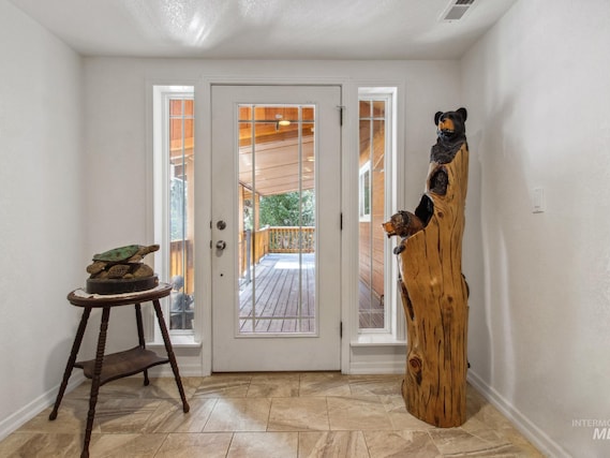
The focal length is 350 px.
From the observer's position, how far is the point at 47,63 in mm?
2093

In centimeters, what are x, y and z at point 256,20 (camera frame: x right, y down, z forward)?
(-27, -117, 198)

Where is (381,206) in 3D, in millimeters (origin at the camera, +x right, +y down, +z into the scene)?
(565, -167, 2597)

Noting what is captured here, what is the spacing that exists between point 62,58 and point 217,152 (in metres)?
1.09

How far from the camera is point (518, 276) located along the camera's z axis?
1.82 metres

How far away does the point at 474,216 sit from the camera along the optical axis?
7.39ft

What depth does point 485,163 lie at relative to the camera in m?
2.14

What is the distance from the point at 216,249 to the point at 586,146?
2.12 metres

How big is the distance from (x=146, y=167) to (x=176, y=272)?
786 mm

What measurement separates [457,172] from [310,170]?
1041mm

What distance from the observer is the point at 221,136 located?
8.13ft

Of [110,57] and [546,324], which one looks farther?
[110,57]

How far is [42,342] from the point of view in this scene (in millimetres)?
2040

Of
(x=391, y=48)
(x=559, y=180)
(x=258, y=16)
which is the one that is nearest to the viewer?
(x=559, y=180)

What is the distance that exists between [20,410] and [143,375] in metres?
0.69

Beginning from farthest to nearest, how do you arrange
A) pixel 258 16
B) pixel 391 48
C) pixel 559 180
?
pixel 391 48, pixel 258 16, pixel 559 180

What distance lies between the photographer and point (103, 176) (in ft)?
7.96

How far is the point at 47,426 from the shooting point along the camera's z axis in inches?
73.5

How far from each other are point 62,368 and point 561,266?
2.82 metres

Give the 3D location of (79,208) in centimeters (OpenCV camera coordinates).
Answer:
(-152, -14, 237)

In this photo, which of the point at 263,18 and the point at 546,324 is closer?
the point at 546,324

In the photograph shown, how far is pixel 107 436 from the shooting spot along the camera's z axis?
5.82 feet

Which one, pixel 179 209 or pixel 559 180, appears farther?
pixel 179 209
